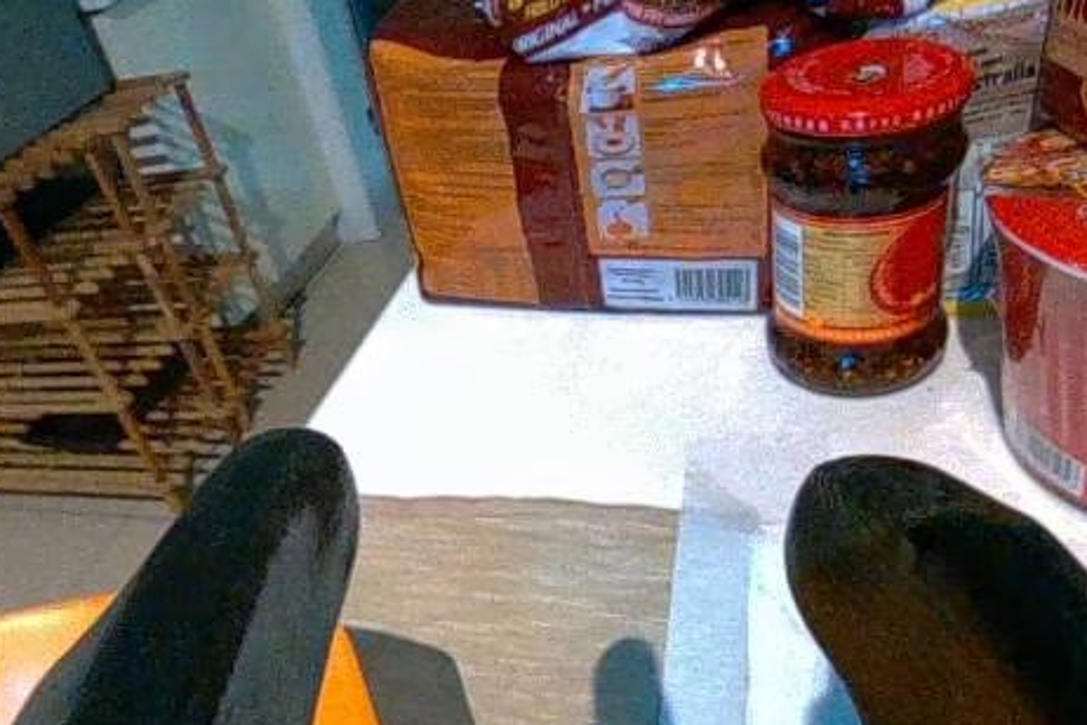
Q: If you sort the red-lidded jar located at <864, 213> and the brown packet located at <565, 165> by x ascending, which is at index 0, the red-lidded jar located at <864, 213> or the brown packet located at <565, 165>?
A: the brown packet
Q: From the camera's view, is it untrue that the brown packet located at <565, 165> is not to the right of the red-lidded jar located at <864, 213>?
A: no
